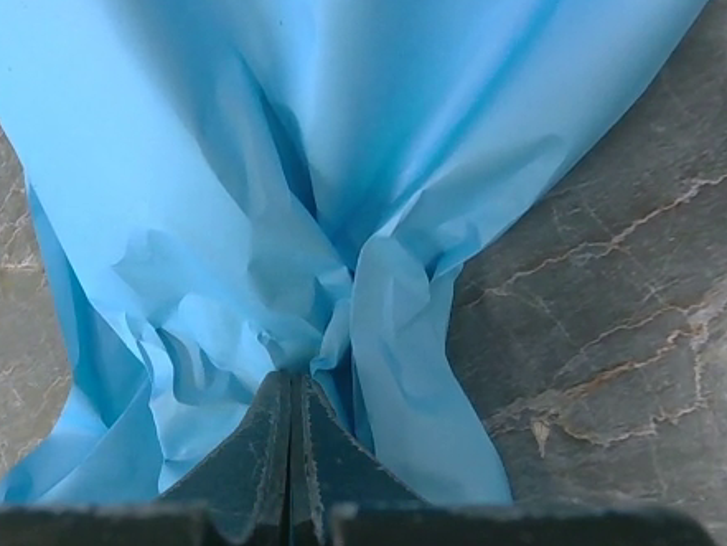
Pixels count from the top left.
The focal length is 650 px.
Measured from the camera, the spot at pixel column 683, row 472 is 0.137 metres away.
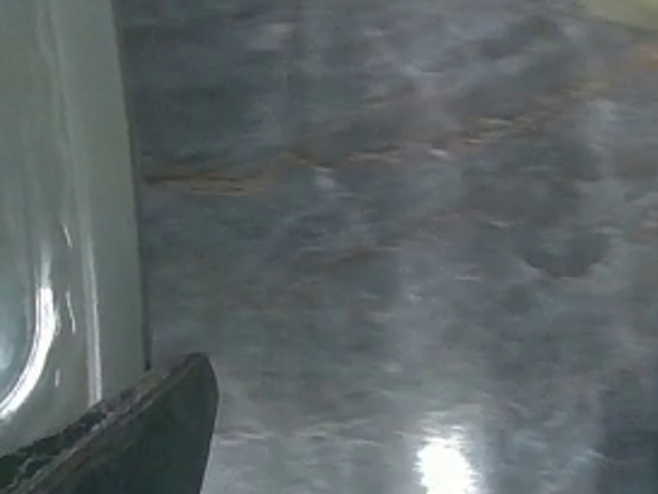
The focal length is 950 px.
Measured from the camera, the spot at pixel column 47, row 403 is 0.208 metres away.
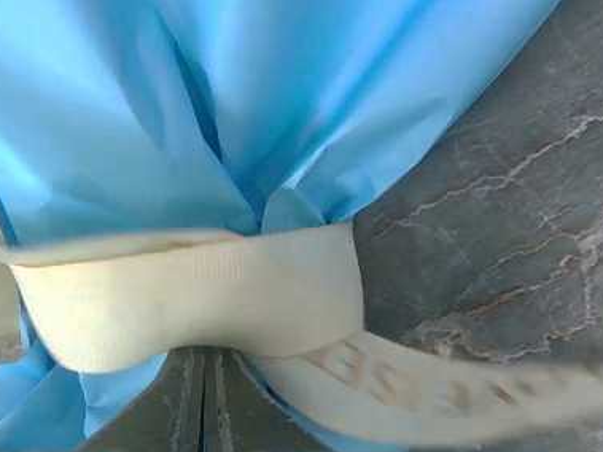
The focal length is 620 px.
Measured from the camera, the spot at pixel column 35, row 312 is 0.118 metres away.
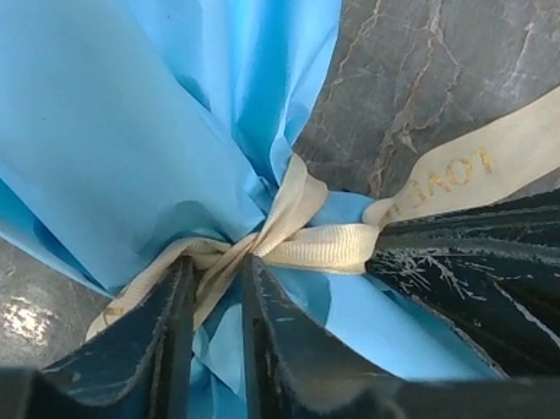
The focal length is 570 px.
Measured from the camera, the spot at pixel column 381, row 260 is 0.162 metres away.
